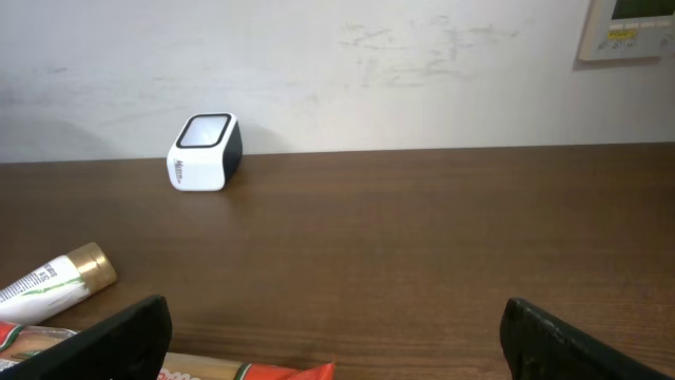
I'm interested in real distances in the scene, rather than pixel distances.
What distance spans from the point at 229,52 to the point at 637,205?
0.617m

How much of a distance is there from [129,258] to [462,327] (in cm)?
37.0

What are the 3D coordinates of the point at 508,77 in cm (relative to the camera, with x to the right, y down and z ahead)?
(28.0, -17.8, 54.5)

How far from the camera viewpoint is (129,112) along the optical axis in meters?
0.631

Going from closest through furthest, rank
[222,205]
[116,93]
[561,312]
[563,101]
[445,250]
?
[561,312], [445,250], [222,205], [563,101], [116,93]

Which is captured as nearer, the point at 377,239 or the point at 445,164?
the point at 377,239

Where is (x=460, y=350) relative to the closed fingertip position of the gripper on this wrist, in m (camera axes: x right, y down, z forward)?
(0.099, 0.092, 0.172)

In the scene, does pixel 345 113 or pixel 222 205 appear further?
pixel 345 113

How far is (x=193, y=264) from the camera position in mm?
383

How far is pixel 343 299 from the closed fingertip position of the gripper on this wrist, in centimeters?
23.7

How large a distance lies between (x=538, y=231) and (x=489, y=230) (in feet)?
0.173

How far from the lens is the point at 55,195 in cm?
56.2

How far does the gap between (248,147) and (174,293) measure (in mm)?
354

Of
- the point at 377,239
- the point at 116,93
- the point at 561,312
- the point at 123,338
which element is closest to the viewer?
the point at 123,338

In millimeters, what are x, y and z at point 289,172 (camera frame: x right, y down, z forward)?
(-75, -27, 572)

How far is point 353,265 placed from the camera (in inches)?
14.25

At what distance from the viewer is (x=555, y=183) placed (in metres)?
0.477

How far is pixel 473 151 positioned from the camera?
591 mm

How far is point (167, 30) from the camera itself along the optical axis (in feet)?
1.819

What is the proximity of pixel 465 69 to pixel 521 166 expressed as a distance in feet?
0.579

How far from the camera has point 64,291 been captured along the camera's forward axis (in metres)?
0.314

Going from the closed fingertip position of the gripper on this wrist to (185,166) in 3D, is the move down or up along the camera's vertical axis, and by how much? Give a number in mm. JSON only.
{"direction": "up", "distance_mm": 69}

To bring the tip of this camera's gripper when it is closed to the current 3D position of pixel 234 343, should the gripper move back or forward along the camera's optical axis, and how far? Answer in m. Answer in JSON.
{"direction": "forward", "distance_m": 0.193}

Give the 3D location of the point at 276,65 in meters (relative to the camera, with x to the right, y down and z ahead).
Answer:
(-0.096, -0.204, 0.568)

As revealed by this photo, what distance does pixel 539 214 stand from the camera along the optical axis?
0.415 meters

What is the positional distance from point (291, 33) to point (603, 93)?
510 mm

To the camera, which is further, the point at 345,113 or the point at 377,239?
the point at 345,113
